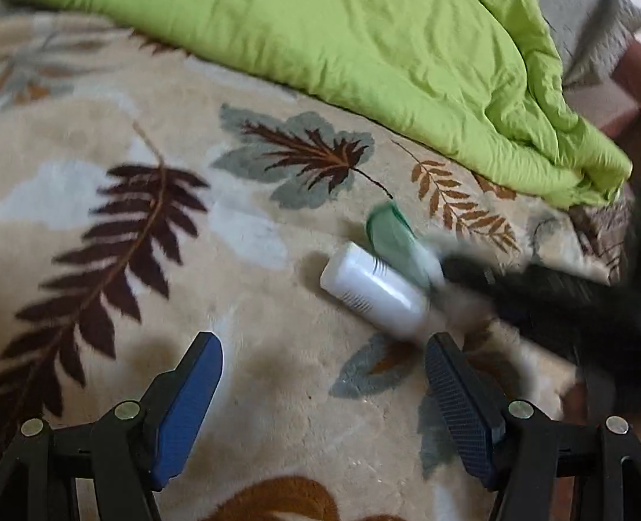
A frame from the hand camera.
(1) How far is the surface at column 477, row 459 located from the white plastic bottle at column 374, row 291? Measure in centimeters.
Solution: 12 cm
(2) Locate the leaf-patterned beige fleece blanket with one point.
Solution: column 107, row 137
